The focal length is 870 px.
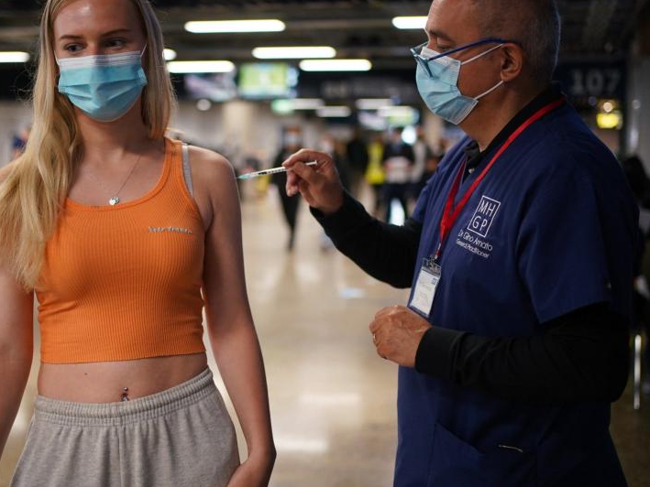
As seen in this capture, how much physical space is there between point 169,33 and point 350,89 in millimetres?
4714

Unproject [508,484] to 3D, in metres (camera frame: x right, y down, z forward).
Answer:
(0.32, 0.42, 1.53)

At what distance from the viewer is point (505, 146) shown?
1.60 metres

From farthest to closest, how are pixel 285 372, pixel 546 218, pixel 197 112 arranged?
pixel 197 112
pixel 285 372
pixel 546 218

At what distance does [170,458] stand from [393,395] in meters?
3.92

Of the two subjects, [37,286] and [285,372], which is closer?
[37,286]

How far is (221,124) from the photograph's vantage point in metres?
31.3

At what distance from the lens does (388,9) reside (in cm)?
1269

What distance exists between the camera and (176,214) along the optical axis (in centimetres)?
150

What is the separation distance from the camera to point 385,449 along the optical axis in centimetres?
438

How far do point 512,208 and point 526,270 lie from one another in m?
0.11

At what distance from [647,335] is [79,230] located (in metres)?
4.21

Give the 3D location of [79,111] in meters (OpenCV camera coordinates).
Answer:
(-0.47, -0.25, 1.62)

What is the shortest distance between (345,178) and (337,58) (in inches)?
153

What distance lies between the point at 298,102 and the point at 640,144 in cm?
1713

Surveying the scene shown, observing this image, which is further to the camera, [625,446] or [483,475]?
[625,446]

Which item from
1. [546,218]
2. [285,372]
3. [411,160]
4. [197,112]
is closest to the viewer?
[546,218]

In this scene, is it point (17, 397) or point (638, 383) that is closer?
point (17, 397)

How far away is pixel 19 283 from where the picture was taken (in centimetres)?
148

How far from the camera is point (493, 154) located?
5.39ft

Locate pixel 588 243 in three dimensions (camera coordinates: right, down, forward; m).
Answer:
(0.41, 0.00, 1.39)

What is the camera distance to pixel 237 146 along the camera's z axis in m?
29.3

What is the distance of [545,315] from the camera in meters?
1.41
